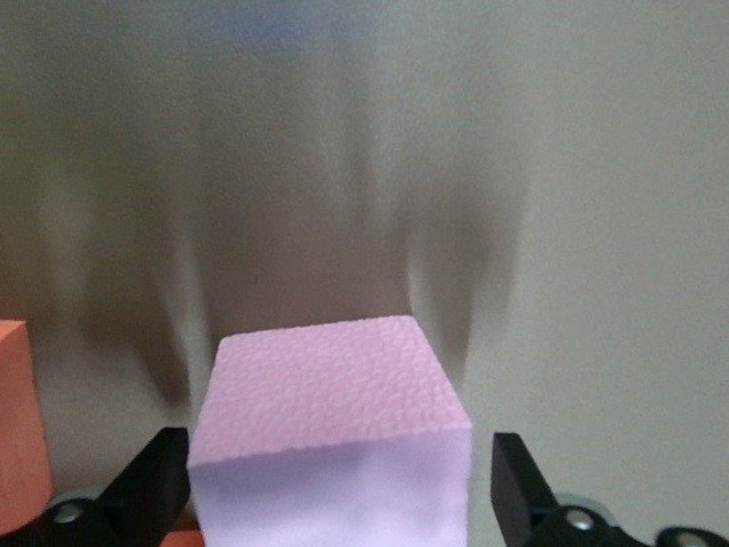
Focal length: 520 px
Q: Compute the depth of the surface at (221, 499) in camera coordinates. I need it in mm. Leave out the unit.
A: 108
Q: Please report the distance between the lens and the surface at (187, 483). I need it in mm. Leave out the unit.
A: 152
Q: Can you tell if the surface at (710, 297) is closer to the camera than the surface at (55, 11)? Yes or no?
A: No
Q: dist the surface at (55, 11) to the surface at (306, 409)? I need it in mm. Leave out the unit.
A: 114
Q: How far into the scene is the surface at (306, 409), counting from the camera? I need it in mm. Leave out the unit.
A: 118
